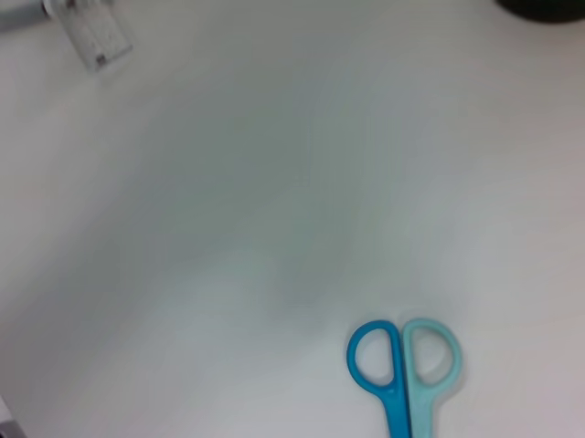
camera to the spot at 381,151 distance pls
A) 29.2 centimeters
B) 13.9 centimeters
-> A
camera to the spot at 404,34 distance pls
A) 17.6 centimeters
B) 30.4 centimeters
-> B
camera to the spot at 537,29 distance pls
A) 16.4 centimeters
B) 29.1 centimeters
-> B
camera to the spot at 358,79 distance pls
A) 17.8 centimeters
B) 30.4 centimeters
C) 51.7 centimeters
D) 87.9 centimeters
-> B
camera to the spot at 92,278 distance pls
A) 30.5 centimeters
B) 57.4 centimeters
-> A
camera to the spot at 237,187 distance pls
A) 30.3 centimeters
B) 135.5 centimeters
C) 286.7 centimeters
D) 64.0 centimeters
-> A
